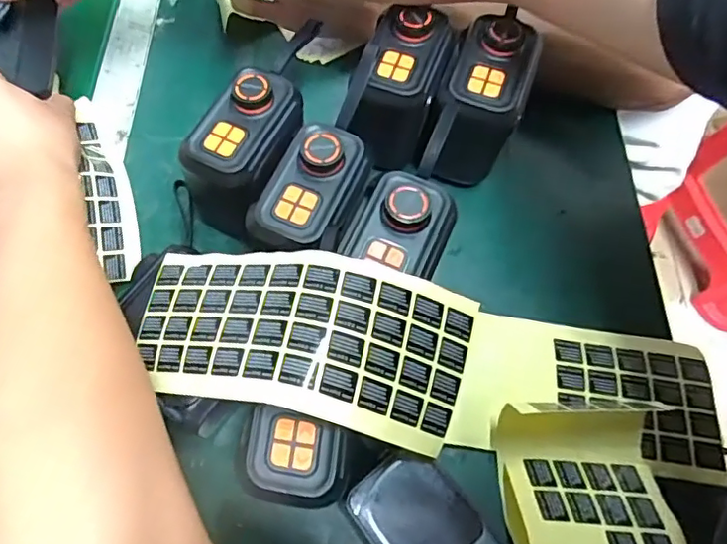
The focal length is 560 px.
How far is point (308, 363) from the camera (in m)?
0.28
